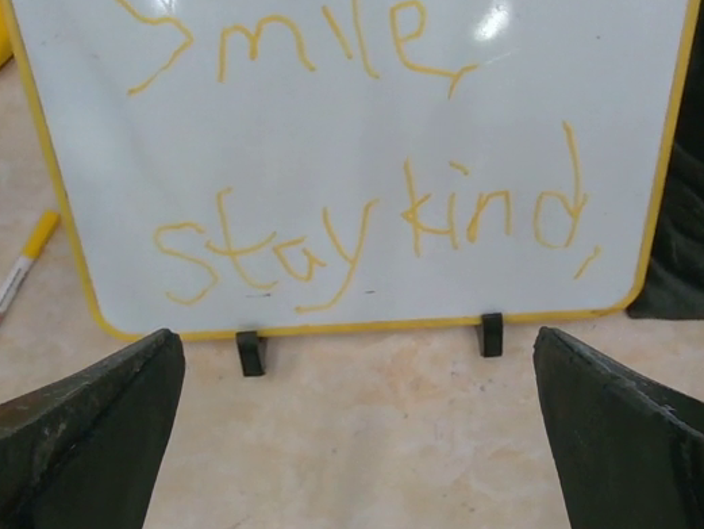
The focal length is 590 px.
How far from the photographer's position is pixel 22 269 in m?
0.426

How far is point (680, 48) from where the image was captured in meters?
0.298

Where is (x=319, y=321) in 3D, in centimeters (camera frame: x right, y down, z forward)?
(-2.0, 3.6, 37.4)

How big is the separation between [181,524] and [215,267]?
15.6cm

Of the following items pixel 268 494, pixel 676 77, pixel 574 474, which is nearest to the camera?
pixel 574 474

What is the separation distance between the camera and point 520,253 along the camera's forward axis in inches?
13.94

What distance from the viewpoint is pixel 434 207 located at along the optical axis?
33.8 centimetres

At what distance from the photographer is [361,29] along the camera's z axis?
0.293 meters

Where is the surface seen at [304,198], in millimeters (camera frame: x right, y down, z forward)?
(-27, -38, 335)

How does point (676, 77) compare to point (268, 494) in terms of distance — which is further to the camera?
point (268, 494)

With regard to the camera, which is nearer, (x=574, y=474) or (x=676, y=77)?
(x=574, y=474)

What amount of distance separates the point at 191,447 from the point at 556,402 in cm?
29.8

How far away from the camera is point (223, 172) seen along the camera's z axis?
1.072ft

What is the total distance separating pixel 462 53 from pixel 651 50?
10.1 cm

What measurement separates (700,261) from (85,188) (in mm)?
404

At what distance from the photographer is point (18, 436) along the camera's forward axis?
8.2 cm

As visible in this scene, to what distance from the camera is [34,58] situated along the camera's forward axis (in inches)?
11.69

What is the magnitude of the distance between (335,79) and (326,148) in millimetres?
37

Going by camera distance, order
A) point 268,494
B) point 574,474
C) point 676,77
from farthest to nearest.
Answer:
point 268,494 → point 676,77 → point 574,474

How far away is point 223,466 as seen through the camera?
0.369m

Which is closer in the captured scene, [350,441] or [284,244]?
[284,244]

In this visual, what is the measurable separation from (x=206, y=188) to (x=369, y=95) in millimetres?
105

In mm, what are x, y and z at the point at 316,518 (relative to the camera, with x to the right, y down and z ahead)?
(-21, 153, 354)
